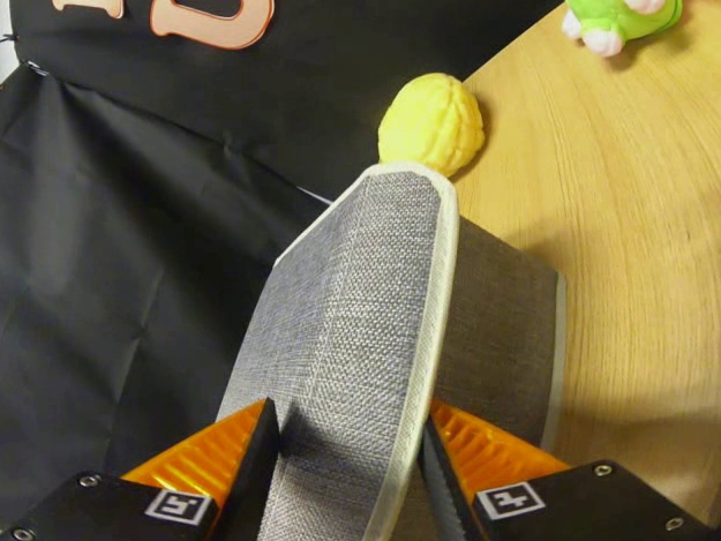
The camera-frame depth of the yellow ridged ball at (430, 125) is 15.6 in.
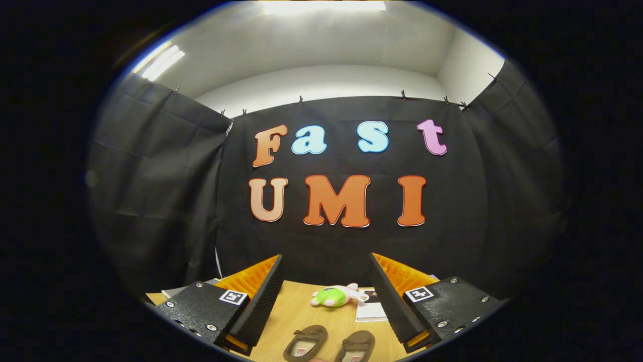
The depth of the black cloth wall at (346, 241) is 33.2 in.
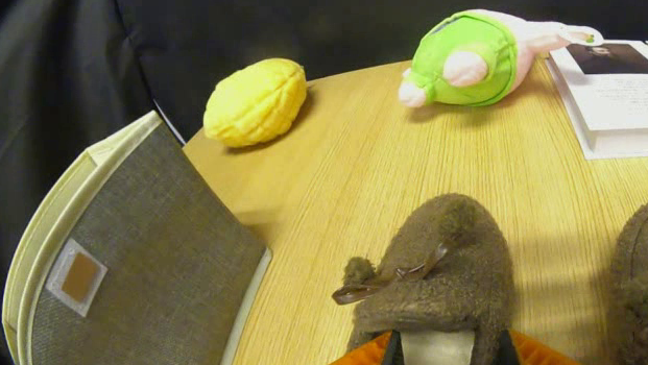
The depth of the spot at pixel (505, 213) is 9.5 in.
